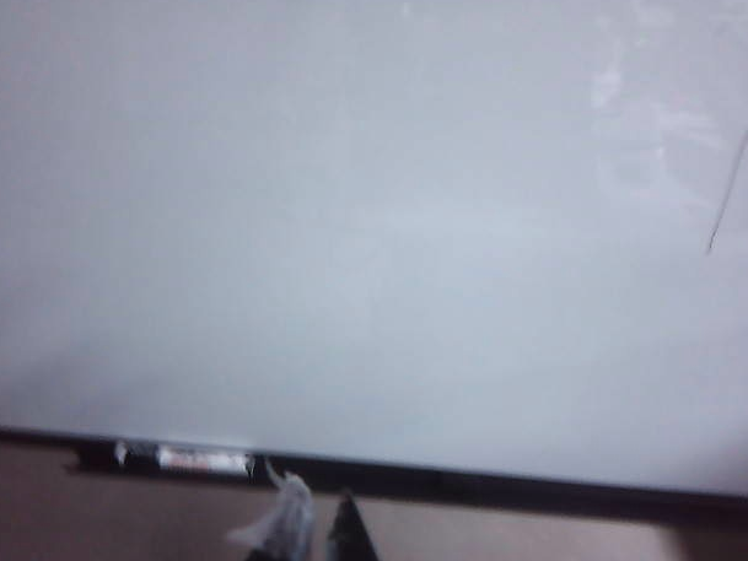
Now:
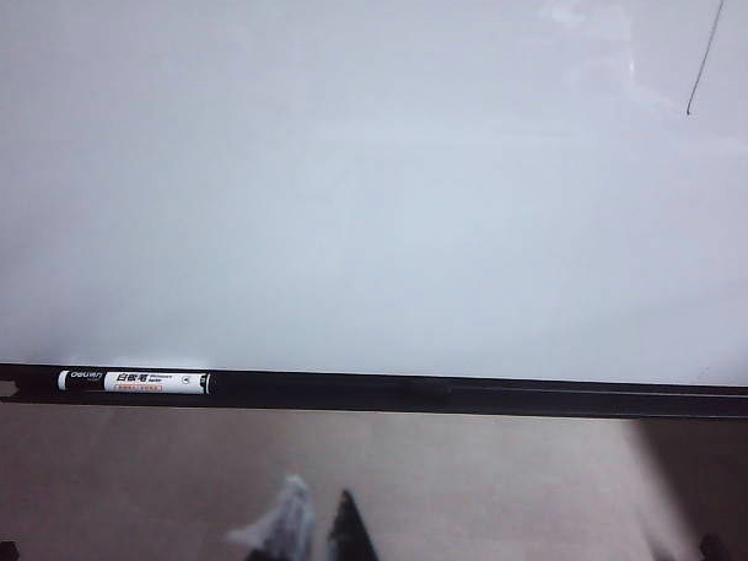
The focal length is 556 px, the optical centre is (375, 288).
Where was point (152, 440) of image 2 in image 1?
[178, 497]
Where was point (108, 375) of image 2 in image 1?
[161, 451]
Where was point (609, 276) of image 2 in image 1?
[632, 386]
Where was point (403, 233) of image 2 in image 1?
[440, 338]
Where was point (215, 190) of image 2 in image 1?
[275, 295]
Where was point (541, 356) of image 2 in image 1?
[566, 456]
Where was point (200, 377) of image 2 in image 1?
[246, 461]
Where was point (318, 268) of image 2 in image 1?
[361, 365]
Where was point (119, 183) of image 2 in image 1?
[192, 286]
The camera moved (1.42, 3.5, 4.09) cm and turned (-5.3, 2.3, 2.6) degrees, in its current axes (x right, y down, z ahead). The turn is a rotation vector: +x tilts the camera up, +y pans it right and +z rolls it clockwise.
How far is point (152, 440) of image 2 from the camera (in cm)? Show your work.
In image 1: (178, 497)
Lens distortion: small
Without the rotation = (178, 497) rotated by (5.3, -2.3, -2.6) degrees = (167, 452)
Shift in x = 167 - 152 = 15 px
Pixels from centre = 167 - 375 = -208 px
Depth = (focal length * move right - pixels from centre * move ahead) / shift = (556 * 1.42 - (-208) * 4.09) / 15 = (789.52 - (-850.72)) / 15 = 1640.24 / 15 = 109.3 cm
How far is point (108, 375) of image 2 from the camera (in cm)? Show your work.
In image 1: (161, 451)
Lens distortion: small
Without the rotation = (161, 451) rotated by (5.3, -2.3, -2.6) degrees = (147, 408)
Shift in x = 147 - 108 = 39 px
Pixels from centre = 147 - 375 = -228 px
Depth = (focal length * move right - pixels from centre * move ahead) / shift = (556 * 1.42 - (-228) * 4.09) / 39 = (789.52 - (-932.52)) / 39 = 1722.04 / 39 = 44.2 cm
